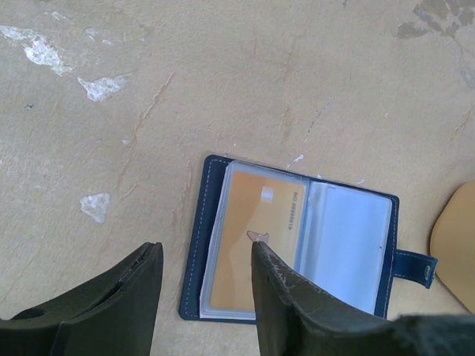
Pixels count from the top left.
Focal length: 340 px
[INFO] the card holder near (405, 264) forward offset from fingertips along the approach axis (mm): 49
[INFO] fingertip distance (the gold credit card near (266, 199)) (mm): 80
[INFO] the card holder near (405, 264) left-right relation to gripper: right
